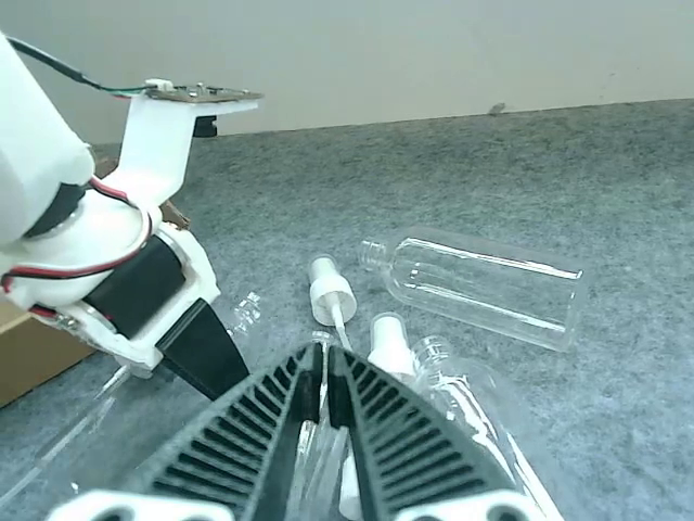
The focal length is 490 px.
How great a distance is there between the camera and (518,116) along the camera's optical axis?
0.390m

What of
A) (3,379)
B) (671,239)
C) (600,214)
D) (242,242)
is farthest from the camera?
(242,242)

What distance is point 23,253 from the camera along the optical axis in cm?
14.9

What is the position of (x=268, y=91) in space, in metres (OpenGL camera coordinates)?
(-0.080, 0.150, -0.432)

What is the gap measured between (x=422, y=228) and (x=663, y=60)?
230mm

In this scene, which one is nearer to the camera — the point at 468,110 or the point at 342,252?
the point at 342,252

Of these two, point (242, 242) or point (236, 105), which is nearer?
point (236, 105)

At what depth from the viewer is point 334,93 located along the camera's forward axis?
16.63 inches

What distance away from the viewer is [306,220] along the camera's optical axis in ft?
1.100

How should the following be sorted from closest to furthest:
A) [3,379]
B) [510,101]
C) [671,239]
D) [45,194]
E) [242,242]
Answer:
[45,194]
[3,379]
[671,239]
[242,242]
[510,101]

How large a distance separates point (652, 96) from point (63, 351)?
43.7 centimetres

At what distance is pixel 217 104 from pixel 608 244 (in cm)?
21.5

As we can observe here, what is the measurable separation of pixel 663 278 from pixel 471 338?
0.335ft

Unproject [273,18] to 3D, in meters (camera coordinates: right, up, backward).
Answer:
(-0.068, 0.193, -0.390)

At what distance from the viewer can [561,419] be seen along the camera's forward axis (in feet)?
0.653

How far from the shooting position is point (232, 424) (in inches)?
3.76

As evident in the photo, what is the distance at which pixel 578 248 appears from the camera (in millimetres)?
272

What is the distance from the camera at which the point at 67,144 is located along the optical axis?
147 mm

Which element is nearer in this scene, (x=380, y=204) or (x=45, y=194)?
(x=45, y=194)

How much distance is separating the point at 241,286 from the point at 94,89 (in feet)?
0.992

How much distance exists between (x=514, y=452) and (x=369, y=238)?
15.8cm

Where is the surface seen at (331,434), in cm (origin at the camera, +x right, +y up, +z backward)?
(-1.2, -7.5, -21.1)

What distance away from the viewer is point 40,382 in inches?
10.11
